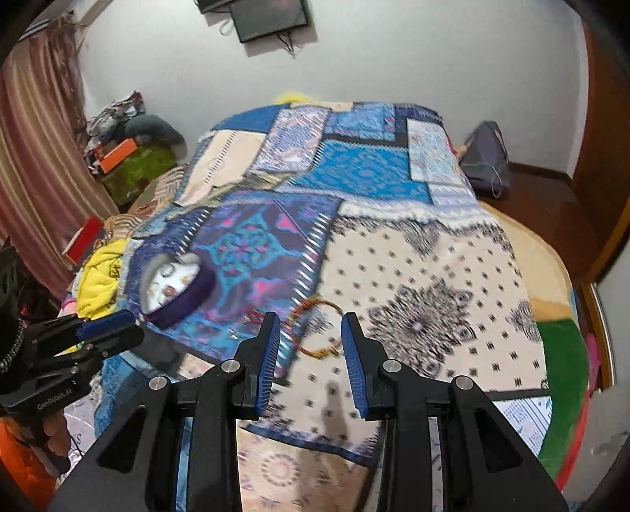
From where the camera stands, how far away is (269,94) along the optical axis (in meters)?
1.201

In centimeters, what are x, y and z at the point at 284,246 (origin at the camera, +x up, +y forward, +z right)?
(1.7, 28.2, -2.6)

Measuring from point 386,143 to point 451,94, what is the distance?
3.252ft

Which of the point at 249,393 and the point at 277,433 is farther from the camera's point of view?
the point at 277,433

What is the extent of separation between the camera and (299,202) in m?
0.338

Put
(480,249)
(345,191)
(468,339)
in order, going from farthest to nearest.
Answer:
(345,191) → (480,249) → (468,339)

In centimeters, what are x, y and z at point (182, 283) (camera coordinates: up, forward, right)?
(-2.7, 26.1, -14.7)

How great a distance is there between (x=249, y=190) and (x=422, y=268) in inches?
11.91

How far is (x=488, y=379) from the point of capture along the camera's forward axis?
115 mm

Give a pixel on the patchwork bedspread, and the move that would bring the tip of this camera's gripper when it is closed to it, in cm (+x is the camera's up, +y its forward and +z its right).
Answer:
(354,166), offset (25.3, 39.2, 10.8)

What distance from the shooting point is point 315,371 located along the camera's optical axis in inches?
7.92

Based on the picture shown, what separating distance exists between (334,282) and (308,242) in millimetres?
58

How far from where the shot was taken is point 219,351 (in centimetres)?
22.8

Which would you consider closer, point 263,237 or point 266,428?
point 266,428

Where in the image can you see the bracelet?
[317,329]

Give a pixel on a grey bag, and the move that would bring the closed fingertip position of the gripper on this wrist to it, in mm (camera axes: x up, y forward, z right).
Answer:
[486, 158], offset (588, 828, 965)

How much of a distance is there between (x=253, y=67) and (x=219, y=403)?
5.159ft

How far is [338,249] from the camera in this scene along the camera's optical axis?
268 mm

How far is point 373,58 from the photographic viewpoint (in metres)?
0.934

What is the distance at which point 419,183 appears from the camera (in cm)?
43.9
